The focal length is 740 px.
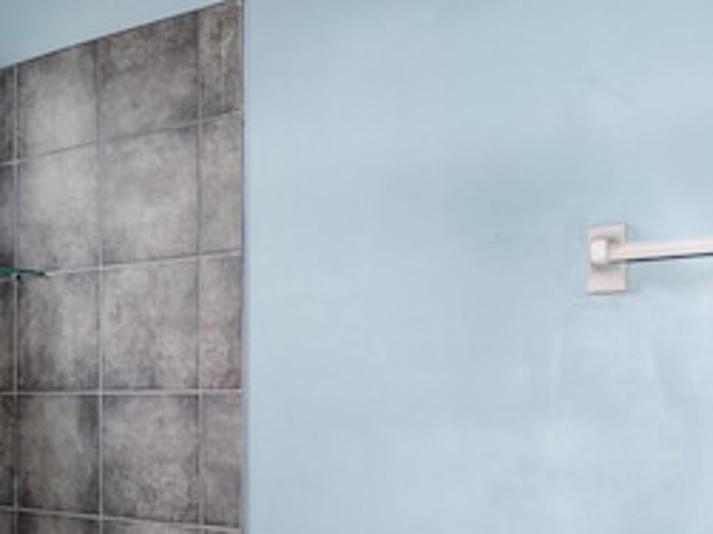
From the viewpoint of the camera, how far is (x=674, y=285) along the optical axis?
4.32ft

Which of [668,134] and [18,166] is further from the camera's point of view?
[18,166]

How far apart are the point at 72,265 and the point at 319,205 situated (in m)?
0.74

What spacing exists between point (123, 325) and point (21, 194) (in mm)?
543

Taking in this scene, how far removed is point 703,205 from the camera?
4.34 feet

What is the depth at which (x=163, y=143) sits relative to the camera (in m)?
1.87

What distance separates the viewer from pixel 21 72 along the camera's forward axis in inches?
84.4

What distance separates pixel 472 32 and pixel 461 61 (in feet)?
0.19

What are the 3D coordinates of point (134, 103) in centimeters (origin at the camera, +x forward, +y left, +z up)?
(193, 56, 39)

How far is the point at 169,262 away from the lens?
1816mm

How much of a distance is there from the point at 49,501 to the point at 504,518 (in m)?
1.25

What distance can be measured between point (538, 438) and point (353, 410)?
15.5 inches

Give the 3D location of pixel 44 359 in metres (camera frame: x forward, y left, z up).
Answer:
(1.98, 0.85, -0.26)

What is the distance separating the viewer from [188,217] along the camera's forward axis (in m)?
1.81

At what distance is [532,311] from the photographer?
1.42 metres

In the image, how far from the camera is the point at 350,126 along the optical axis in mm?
1653

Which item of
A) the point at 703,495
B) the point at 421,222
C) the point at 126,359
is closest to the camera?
the point at 703,495

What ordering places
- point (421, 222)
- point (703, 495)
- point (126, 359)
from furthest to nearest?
point (126, 359)
point (421, 222)
point (703, 495)

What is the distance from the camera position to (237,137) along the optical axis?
1.77 meters

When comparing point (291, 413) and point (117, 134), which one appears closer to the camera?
point (291, 413)

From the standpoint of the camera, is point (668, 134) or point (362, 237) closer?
point (668, 134)

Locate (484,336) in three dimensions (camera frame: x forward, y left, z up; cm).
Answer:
(146, -25, -15)

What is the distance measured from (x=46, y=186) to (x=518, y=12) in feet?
4.24
